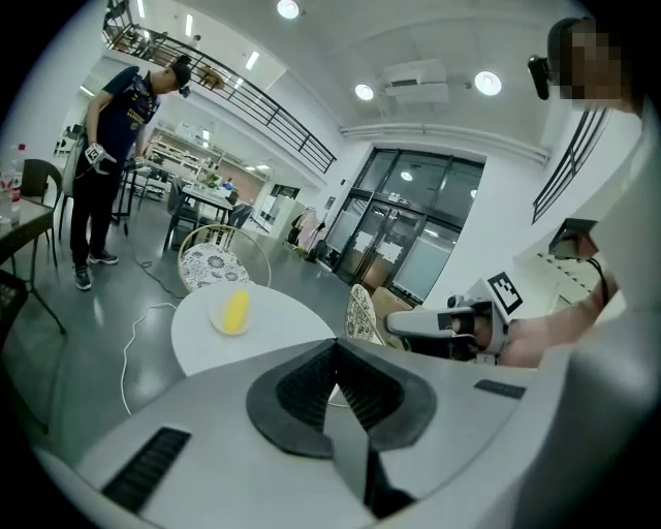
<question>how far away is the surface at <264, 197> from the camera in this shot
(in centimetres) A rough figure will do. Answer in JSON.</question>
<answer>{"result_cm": 566}</answer>
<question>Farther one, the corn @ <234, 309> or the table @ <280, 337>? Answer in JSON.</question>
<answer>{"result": "table"}</answer>
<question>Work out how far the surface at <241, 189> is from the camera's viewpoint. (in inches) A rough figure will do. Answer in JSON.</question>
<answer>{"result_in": 193}</answer>
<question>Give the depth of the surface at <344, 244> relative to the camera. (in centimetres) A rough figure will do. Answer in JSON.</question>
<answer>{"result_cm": 478}</answer>
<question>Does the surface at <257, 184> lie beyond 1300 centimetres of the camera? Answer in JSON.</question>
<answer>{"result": false}</answer>
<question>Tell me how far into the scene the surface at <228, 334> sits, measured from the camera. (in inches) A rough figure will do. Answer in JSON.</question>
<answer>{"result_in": 13}</answer>
